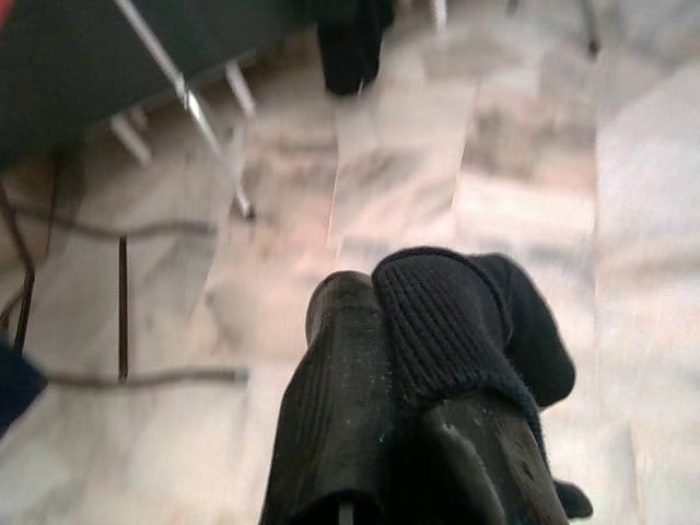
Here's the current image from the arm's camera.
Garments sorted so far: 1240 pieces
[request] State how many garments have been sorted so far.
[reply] So far, 1240 pieces have been sorted.
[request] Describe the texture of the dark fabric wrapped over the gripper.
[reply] The dark fabric has a ribbed texture with raised parallel lines.
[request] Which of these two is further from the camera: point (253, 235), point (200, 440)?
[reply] Point (253, 235) is more distant.
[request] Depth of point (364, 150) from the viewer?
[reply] I'd say 124.3 cm.
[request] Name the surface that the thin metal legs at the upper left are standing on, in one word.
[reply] Floor
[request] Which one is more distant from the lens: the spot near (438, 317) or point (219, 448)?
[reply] Point (219, 448), by depth.
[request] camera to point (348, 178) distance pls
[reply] Estimated at 119.3 cm.
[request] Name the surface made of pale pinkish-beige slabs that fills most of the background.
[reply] A tiled floor
